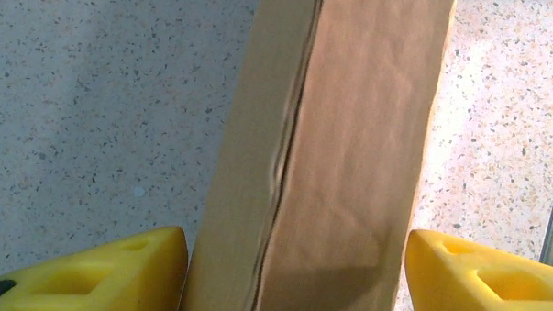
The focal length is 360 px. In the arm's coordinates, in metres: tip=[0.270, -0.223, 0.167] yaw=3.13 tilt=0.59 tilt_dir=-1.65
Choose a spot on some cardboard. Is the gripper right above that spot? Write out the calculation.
Cardboard: at (297, 253)
Going straight down, the gripper lands at: (295, 249)
Error right in the image ≈ -0.001 m
Error up in the image ≈ 0.003 m
Image right, in the arm's axes = (cos(yaw), sin(yaw)) = (cos(3.13), sin(3.13)) = (-1.000, 0.012)
Image up, in the arm's axes = (-sin(yaw), cos(yaw)) = (-0.012, -1.000)
Move = error right * image right + error up * image up = -0.001 * (-1.000, 0.012) + 0.003 * (-0.012, -1.000) = (0.001, -0.003) m
New position = tip + move = (0.270, -0.223) + (0.001, -0.003) = (0.271, -0.226) m
Length of the move = sqrt(0.001^2 + (-0.003)^2) = 0.003 m
Lined up (within 0.02 m)? 0.003 < 0.02, so yes
